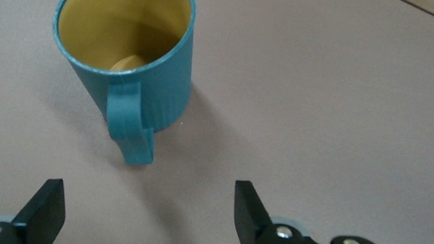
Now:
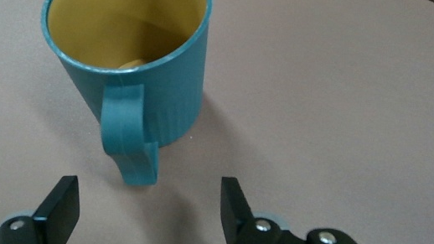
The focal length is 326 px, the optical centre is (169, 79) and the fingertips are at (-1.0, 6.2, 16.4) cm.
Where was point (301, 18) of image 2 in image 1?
[279, 14]
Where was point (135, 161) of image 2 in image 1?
[134, 144]
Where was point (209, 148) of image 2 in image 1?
[198, 132]
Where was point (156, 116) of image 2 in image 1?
[151, 107]
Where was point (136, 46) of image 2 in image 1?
[132, 42]
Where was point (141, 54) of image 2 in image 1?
[136, 49]
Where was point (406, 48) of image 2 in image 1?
[372, 41]
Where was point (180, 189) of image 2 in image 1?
[173, 167]
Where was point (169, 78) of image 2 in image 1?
[162, 76]
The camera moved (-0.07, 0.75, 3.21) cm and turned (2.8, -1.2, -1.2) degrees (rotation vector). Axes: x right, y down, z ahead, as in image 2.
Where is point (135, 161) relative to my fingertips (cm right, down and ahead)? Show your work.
Same point in image 1: (134, 144)
Lens distortion: small
Without the rotation = (134, 144) rotated by (-2.8, 1.2, 1.2) degrees = (139, 160)
Disparity in x = 139 - 135 = 4 px, too small to triangulate
Estimated depth: about 15.3 cm
Right of the camera = (x - centre x) * depth / focal length = (135 - 169) * 15.3 / 326 = -1.6 cm
Down from the camera = (y - centre y) * depth / focal length = (161 - 79) * 15.3 / 326 = 3.8 cm
From the fingertips = (right, down, depth) - fingertips = (-1.6, 3.8, 15.3) - (-1.0, 6.2, 16.4) = (-0.6, -2.4, -1.1) cm
Between the fingers? no
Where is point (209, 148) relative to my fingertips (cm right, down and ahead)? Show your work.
Same point in image 1: (198, 132)
Lens distortion: small
Without the rotation = (198, 132) rotated by (-2.8, 1.2, 1.2) degrees = (204, 149)
Disparity in x = 204 - 209 = -5 px, too small to triangulate
Estimated depth: about 21.5 cm
Right of the camera = (x - centre x) * depth / focal length = (209 - 169) * 21.5 / 326 = 2.6 cm
Down from the camera = (y - centre y) * depth / focal length = (148 - 79) * 21.5 / 326 = 4.6 cm
From the fingertips = (right, down, depth) - fingertips = (2.6, 4.6, 21.5) - (-1.0, 6.2, 16.4) = (3.6, -1.6, 5.1) cm
Between the fingers? no
